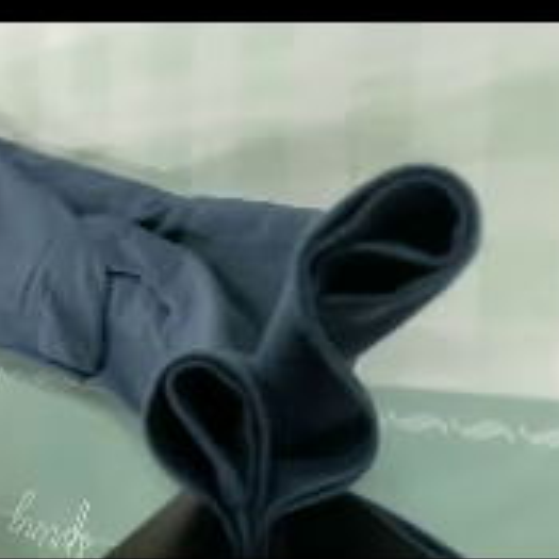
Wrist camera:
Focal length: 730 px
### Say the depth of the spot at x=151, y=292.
48.5 cm

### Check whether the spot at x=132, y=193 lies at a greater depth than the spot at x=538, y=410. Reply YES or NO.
YES

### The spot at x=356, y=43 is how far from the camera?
41.9 cm

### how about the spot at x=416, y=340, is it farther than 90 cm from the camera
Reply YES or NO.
NO

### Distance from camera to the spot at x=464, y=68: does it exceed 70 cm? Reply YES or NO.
NO

